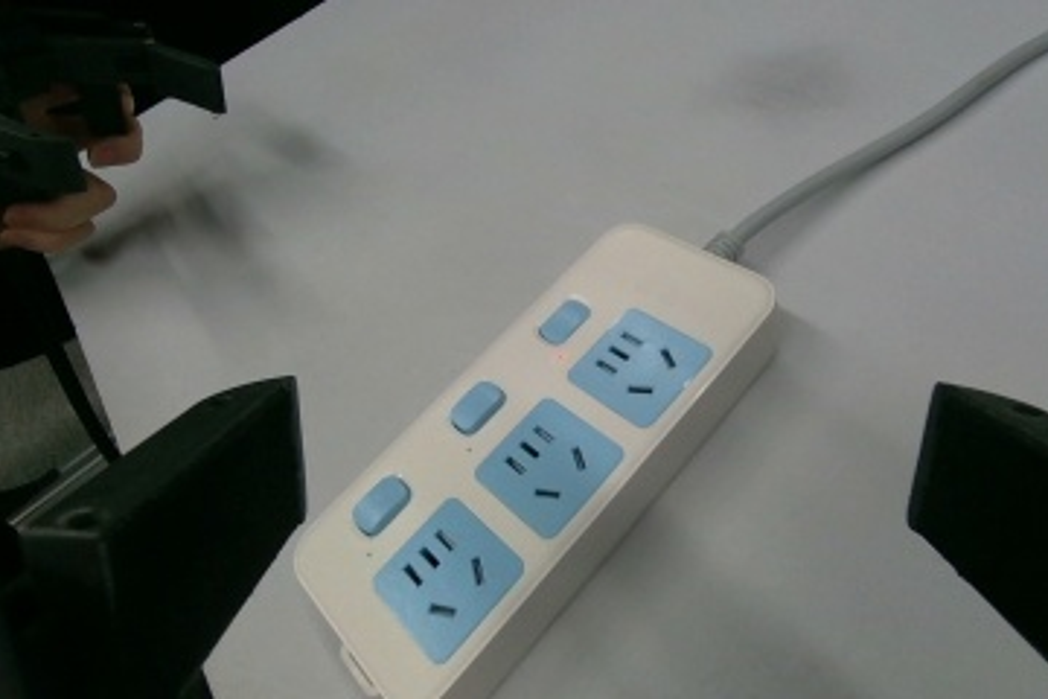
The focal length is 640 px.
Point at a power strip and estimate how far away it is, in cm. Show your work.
Position in the image: (551, 449)
Endpoints: (347, 661), (740, 268)
Size in pixels = √((740 − 347)² + (661 − 268)²) = 556 px
True size ≈ 16.7 cm
Distance from the camera = focal length × true size / size in pixels = 640 × 16.7 / 556 = 19.2 cm
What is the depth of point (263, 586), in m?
0.225
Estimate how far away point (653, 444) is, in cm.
18.2
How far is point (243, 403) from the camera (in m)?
0.082
